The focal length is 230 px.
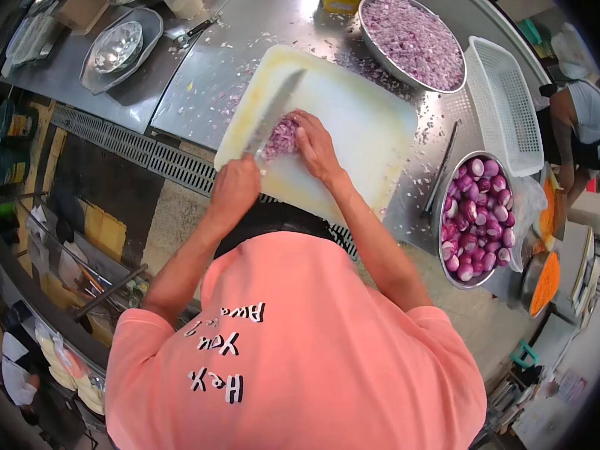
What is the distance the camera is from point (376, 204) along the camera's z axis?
1.641ft

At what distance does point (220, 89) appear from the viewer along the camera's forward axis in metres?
0.445

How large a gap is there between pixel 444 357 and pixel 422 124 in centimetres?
55.0

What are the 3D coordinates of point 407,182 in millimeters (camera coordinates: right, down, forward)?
(272, -106, 528)

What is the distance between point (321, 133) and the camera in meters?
0.407

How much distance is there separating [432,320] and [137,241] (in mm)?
1759

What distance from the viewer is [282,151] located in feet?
1.493

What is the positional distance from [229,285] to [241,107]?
0.365 metres

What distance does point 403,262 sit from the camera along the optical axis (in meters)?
0.370

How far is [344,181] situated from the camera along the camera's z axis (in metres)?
0.419

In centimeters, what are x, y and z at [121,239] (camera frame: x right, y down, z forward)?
(-135.1, 11.1, 136.1)

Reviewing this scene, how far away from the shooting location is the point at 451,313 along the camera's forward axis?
2090 millimetres

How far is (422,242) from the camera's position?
0.586 metres

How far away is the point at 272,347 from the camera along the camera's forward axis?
0.179 m

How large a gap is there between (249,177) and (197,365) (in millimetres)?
276

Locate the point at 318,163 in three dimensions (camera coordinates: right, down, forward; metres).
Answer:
(0.034, -0.110, 0.401)

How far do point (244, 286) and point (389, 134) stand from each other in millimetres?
451

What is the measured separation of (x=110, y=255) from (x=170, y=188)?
834mm
